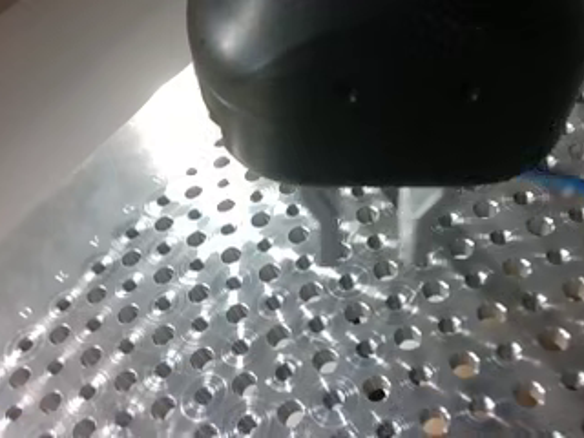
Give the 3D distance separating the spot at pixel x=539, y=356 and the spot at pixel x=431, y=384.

The Euclidean distance from the spot at pixel x=539, y=356 to the spot at pixel x=431, y=384 measures 0.034 m.

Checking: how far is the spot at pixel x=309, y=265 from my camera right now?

The spot at pixel x=309, y=265 appears at a camera distance of 0.211 m.

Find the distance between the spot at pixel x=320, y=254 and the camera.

The picture puts the spot at pixel x=320, y=254 at a depth of 0.211 m.

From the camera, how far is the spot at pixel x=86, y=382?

As far as I can tell, the spot at pixel x=86, y=382 is 0.206 m from the camera.

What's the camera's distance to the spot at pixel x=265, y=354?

The spot at pixel x=265, y=354 has a depth from the camera of 0.192 m.

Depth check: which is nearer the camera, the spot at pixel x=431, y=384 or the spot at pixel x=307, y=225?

Of the spot at pixel x=307, y=225 and the spot at pixel x=431, y=384, the one nearer the lens is the spot at pixel x=431, y=384.

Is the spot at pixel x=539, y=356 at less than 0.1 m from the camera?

No.

